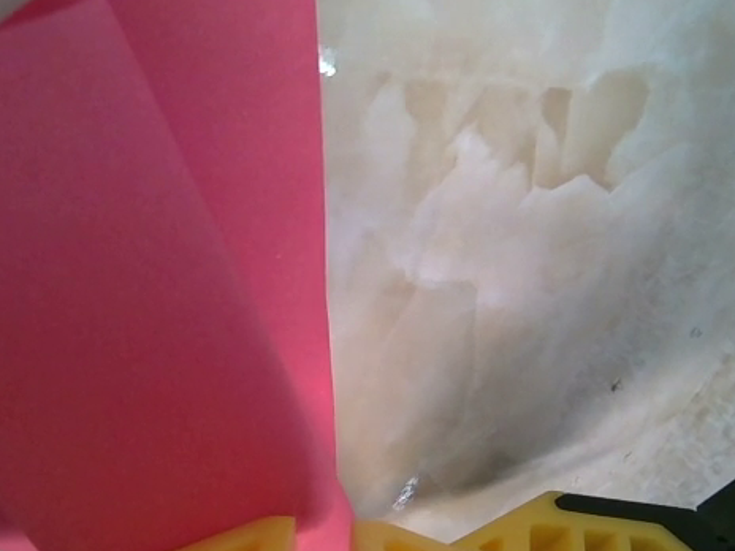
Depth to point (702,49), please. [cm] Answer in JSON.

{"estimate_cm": 15.4}

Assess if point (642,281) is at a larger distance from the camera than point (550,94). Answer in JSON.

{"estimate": true}

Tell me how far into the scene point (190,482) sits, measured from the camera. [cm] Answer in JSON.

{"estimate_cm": 7.6}

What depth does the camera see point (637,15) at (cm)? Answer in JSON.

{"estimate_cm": 13.1}

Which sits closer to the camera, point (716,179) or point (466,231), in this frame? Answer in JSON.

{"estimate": "point (466,231)"}

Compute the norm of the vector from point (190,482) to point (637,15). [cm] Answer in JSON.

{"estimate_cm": 12.2}

